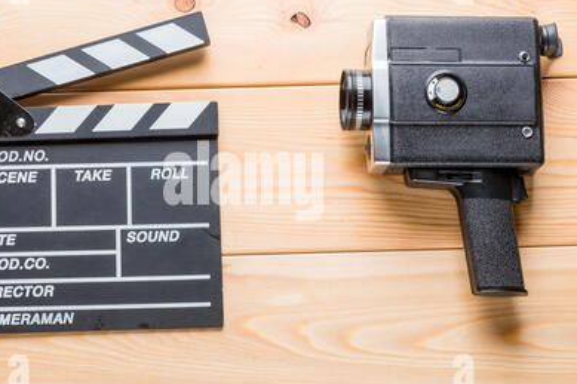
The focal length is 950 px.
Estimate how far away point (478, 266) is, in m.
0.665
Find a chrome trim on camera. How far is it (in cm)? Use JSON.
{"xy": [380, 103], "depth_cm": 66.3}
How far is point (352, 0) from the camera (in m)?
0.716
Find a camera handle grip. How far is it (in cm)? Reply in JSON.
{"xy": [484, 223], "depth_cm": 66.8}
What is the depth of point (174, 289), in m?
0.694
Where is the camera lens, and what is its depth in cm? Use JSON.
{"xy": [355, 100], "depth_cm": 66.2}
